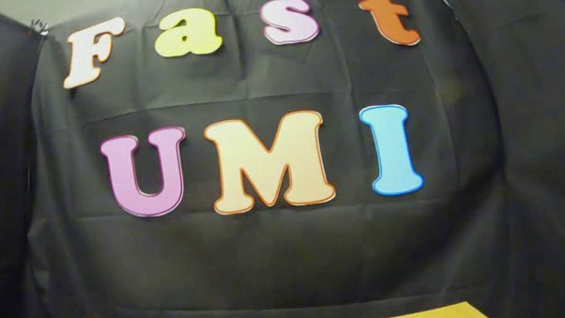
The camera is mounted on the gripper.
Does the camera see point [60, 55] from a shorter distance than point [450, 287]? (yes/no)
No
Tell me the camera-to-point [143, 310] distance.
About 81.2 centimeters
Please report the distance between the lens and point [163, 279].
About 83.8 centimeters
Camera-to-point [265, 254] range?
About 86.4 centimeters
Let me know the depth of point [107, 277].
About 82.7 centimeters
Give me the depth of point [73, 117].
About 93.0 centimeters
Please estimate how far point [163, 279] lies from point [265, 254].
About 33.4 centimeters
